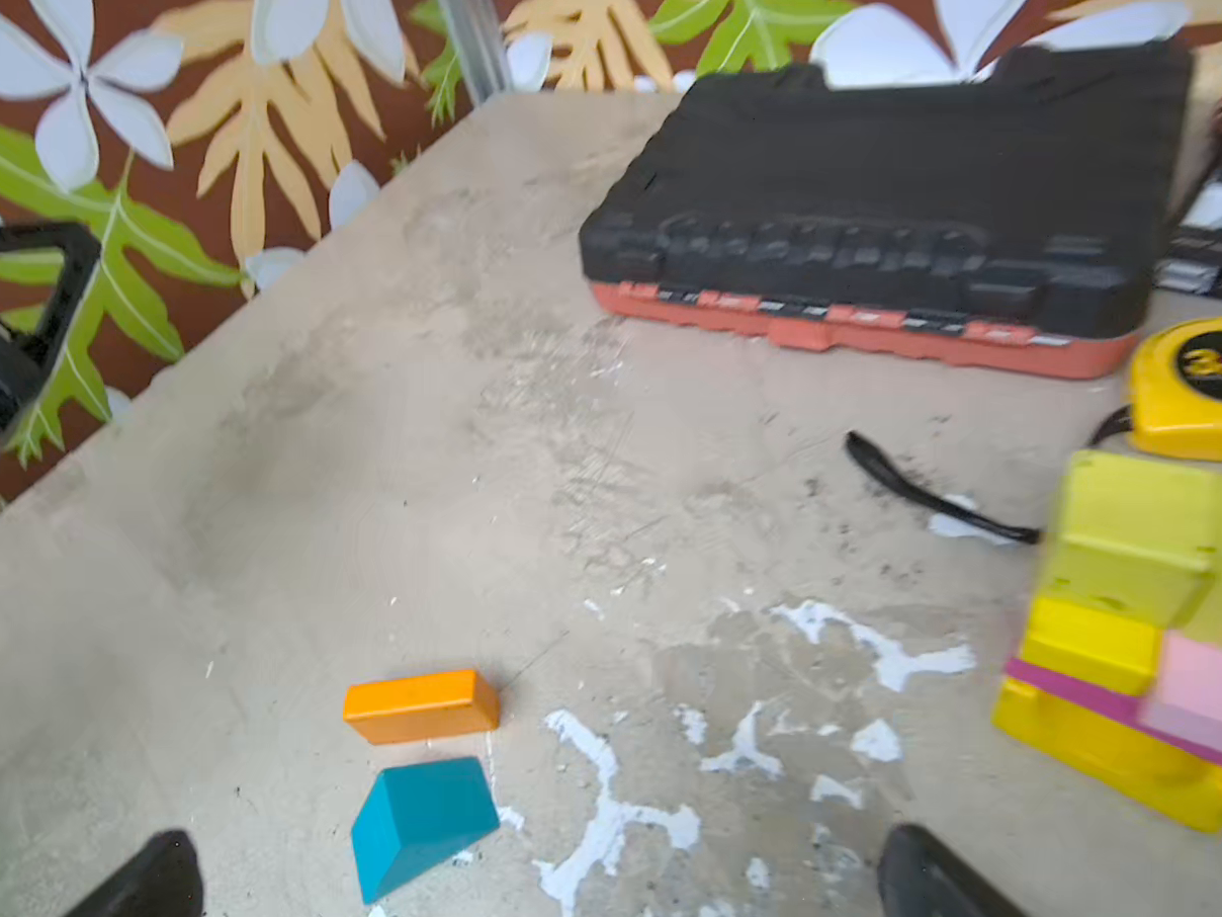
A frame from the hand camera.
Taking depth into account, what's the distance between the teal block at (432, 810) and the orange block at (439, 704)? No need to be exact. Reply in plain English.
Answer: As the crow flies, the teal block at (432, 810) to the orange block at (439, 704) is 35 mm.
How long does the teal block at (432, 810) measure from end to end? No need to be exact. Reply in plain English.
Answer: The longest measurement of the teal block at (432, 810) is around 55 mm.
